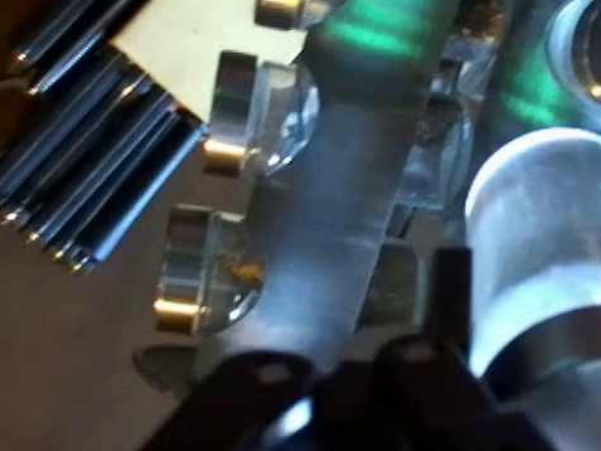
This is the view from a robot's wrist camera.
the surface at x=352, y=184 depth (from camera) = 32.1 cm
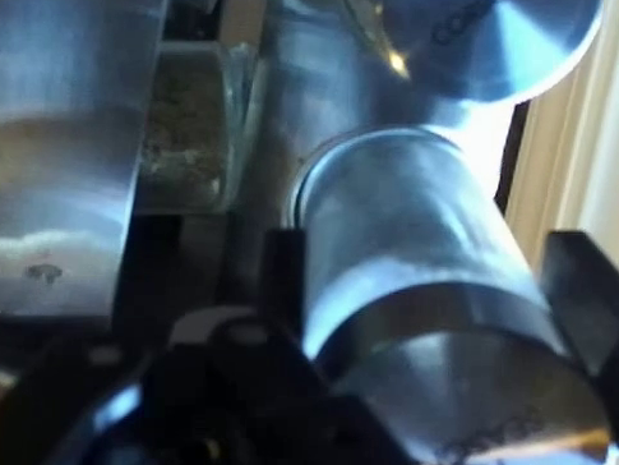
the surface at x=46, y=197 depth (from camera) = 22.2 cm
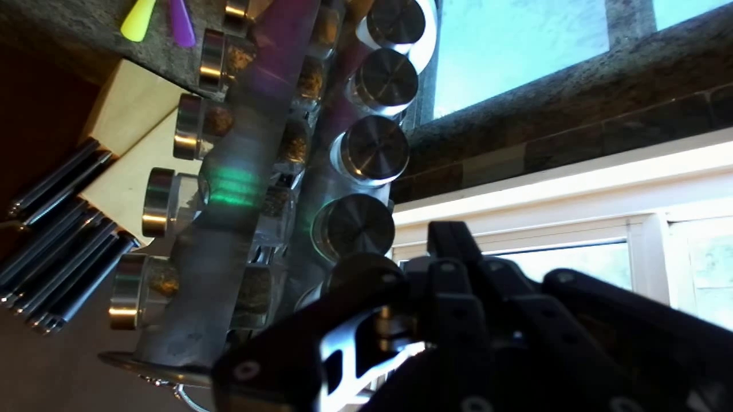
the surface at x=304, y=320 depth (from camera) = 10.2 cm
